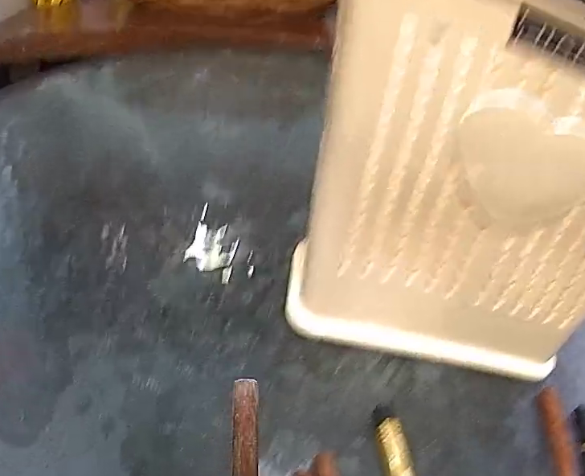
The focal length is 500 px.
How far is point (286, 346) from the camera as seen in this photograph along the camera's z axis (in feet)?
0.67

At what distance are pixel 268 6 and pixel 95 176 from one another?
19.20 inches

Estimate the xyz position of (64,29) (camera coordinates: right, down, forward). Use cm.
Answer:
(-31.0, -32.3, 61.9)

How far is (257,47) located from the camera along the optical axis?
1.937ft

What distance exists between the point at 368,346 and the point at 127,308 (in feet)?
0.35

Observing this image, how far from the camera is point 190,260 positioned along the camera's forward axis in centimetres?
23.7

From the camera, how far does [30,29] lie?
63.1 cm

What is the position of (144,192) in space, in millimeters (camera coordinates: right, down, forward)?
(-86, -29, 282)

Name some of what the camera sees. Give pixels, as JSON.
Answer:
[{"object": "brown chopstick", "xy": [246, 441]}]

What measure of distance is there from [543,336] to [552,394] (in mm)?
29

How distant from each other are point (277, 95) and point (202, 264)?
25.6 centimetres

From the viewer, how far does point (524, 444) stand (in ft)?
0.60

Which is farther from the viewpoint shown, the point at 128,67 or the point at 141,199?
the point at 128,67

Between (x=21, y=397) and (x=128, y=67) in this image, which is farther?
(x=128, y=67)

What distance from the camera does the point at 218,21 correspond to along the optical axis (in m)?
0.67

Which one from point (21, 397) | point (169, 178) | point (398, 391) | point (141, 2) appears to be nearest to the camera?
point (21, 397)

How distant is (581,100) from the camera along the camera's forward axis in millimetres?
132

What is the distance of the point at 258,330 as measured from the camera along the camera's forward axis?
208mm
